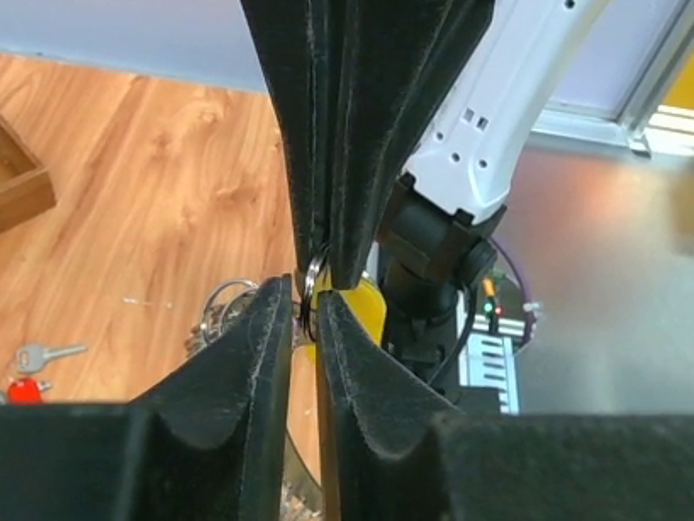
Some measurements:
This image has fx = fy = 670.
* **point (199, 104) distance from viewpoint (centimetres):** 70.7
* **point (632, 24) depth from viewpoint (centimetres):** 70.0
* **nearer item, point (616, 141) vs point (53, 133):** point (53, 133)
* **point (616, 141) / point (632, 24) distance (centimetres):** 13.2
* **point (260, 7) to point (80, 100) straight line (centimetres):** 64.4
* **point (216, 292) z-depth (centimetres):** 56.6
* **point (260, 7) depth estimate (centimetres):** 11.3
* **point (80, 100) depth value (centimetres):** 68.3
